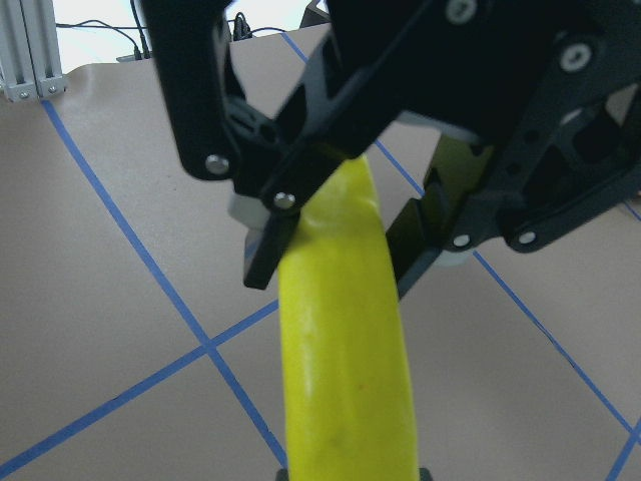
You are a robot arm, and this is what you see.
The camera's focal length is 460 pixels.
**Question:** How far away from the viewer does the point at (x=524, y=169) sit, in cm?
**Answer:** 11.4 centimetres

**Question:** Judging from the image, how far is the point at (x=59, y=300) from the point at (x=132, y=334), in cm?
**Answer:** 7.7 centimetres

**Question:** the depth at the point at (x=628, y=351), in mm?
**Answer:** 672 millimetres

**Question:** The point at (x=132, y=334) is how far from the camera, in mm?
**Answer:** 459 millimetres

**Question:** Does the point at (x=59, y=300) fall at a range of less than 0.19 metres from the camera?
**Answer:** no

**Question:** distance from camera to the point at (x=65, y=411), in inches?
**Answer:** 16.0 inches

